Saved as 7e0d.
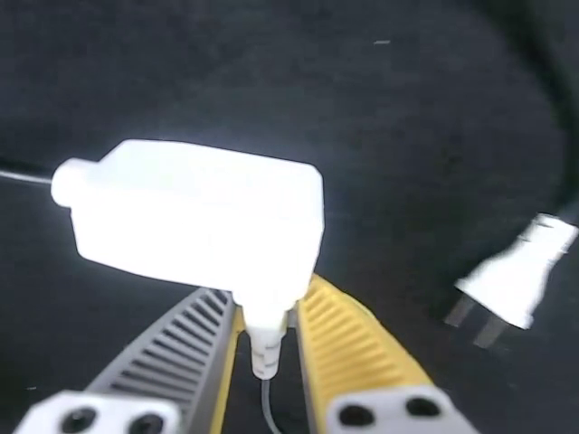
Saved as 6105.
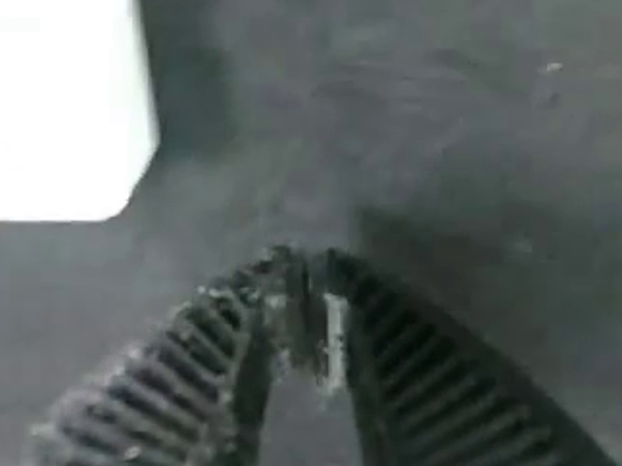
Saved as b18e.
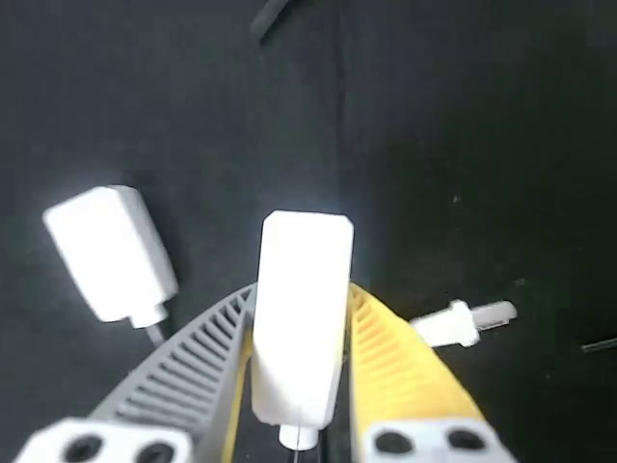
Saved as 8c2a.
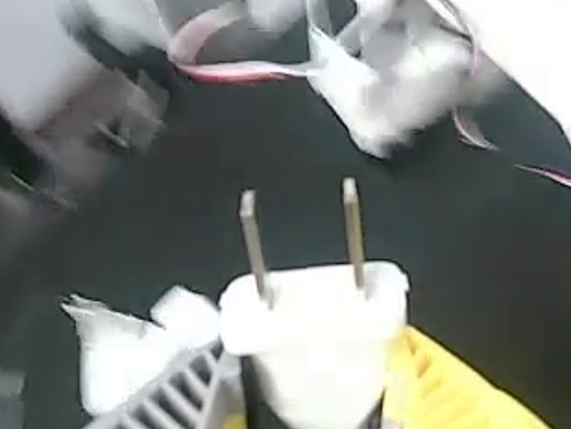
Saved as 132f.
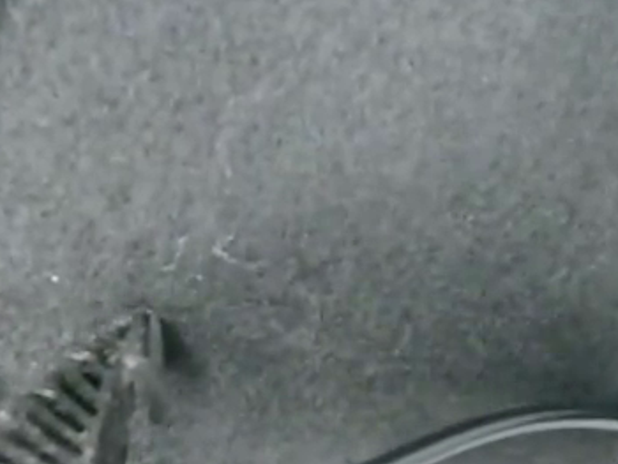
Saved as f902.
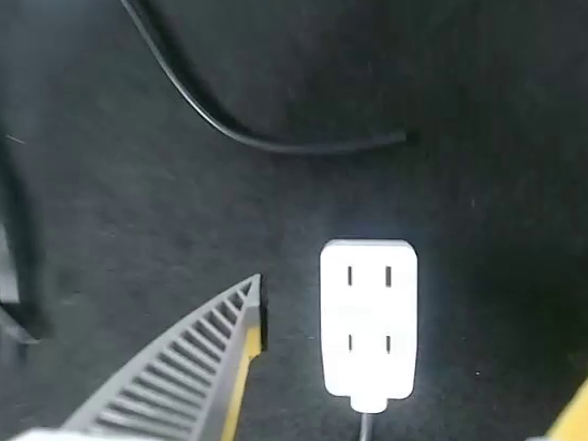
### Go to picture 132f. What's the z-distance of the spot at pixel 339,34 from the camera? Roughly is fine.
roughly 11 centimetres

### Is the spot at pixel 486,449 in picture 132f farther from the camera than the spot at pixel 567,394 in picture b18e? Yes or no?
no

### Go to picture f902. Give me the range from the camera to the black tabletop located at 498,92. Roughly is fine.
roughly 17 centimetres

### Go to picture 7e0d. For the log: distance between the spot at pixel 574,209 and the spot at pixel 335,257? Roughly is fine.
roughly 9 centimetres

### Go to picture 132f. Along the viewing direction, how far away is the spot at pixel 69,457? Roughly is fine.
roughly 9 centimetres

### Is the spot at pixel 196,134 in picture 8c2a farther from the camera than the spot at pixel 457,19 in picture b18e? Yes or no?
yes

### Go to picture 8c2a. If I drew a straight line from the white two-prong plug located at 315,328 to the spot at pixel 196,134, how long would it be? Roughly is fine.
roughly 46 centimetres

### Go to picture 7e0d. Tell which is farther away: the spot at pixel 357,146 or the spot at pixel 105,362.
the spot at pixel 105,362

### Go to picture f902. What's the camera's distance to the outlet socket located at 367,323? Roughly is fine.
roughly 16 centimetres

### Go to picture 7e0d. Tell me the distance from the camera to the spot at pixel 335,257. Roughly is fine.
roughly 16 centimetres

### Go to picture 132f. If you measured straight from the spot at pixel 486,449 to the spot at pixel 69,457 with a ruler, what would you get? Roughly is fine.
roughly 7 centimetres

